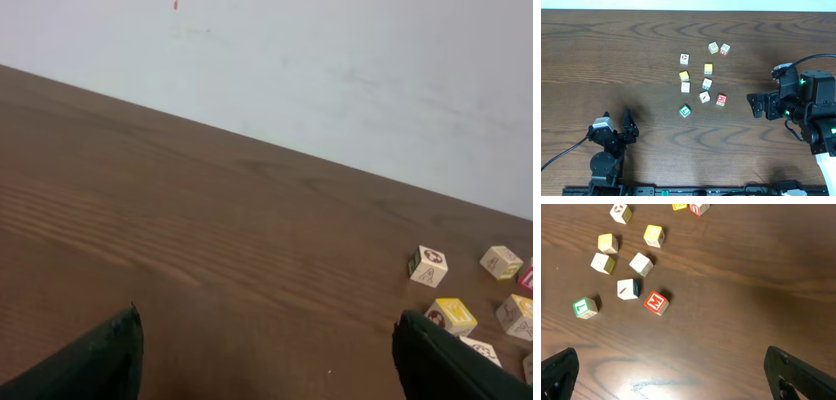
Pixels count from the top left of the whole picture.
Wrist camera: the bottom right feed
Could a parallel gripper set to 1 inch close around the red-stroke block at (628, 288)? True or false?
false
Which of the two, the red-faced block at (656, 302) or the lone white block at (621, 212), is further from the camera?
the lone white block
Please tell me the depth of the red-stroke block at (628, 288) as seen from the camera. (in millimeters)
roughly 345 millimeters
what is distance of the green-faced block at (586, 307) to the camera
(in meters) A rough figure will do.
roughly 0.35 meters
